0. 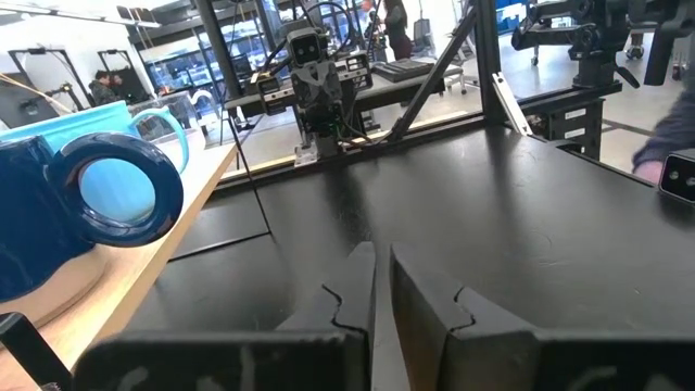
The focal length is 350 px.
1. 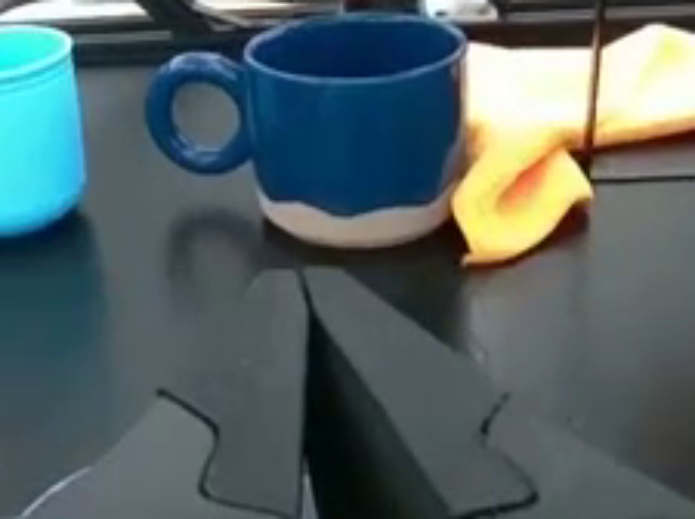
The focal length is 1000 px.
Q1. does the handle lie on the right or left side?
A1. left

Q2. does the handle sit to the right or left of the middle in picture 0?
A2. left

